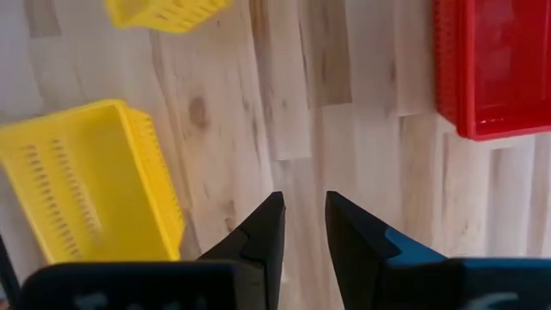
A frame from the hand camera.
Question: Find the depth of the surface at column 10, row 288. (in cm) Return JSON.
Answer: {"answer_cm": 33.1}

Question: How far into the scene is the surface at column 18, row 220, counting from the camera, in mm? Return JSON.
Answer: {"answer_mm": 312}

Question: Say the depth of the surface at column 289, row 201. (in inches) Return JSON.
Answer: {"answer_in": 11.7}

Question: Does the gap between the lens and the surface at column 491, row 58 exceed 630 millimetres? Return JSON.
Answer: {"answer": false}

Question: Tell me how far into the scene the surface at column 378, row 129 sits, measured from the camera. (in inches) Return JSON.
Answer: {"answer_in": 11.0}

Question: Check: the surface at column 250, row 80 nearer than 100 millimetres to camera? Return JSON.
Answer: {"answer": false}

